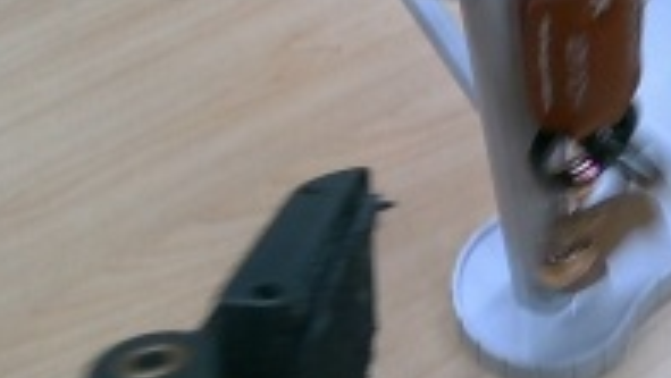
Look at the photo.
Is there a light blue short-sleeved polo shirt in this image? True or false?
False

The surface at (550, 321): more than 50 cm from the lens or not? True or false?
False

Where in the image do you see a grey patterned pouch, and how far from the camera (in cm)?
Not visible

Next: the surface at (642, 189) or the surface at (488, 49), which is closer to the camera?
The surface at (488, 49)

